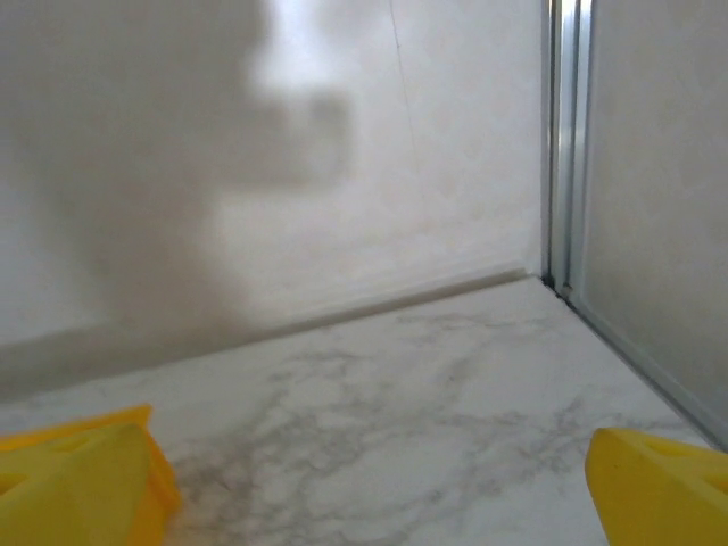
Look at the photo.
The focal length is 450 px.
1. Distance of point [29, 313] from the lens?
473 mm
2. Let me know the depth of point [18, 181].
409 mm
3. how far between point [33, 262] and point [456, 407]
436 mm
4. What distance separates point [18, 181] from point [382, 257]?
362 mm
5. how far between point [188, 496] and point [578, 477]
290 mm
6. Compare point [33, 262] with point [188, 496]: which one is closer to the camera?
Point [188, 496]
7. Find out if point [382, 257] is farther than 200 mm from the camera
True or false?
True
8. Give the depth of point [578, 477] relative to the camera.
305 mm
